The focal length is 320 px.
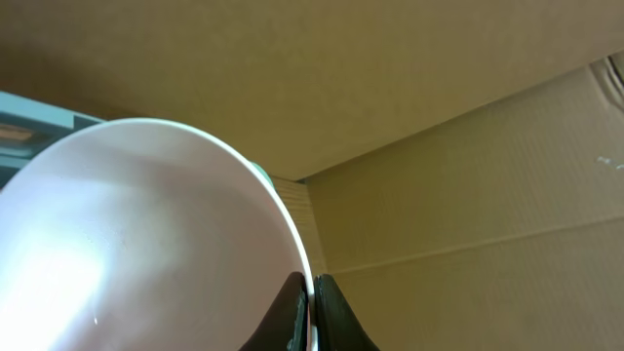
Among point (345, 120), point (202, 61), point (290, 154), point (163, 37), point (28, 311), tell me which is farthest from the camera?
point (290, 154)

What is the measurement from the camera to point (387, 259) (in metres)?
0.495

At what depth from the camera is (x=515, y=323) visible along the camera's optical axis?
40.6 cm

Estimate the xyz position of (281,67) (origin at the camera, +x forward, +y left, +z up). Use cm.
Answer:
(24.3, 2.1, 8.2)

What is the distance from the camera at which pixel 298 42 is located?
224 millimetres

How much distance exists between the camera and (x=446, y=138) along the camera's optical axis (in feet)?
1.575

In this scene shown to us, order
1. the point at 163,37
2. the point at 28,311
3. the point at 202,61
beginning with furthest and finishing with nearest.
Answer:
the point at 202,61 → the point at 163,37 → the point at 28,311

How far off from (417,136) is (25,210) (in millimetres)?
480

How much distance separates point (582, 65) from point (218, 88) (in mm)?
424

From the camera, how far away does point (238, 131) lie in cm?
31.5

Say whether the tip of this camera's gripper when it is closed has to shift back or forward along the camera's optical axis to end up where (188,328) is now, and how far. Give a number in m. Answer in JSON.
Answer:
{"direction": "forward", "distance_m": 0.036}

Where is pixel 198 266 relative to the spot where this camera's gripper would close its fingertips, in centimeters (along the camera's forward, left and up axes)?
(4.1, 4.7, -0.5)

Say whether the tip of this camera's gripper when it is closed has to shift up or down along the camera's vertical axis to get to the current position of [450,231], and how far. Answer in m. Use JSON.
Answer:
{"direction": "down", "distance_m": 0.049}

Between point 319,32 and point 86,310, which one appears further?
point 319,32

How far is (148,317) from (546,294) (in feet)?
1.520

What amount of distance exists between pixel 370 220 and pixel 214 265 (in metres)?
0.410

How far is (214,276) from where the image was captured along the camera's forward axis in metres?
0.134

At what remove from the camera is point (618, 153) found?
38.6 cm

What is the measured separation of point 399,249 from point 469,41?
0.316 m

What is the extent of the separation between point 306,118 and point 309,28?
0.384 ft

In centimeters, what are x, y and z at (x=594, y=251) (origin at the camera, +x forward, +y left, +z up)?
(38.2, -34.8, -9.4)

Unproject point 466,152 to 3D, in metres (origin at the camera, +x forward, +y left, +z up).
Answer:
(0.465, -0.232, 0.032)

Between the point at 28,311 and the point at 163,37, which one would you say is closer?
the point at 28,311

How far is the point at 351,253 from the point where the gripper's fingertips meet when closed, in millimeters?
445

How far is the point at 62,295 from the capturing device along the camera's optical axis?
0.120 metres

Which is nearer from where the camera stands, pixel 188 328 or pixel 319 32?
pixel 188 328

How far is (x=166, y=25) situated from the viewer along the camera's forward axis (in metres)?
0.182
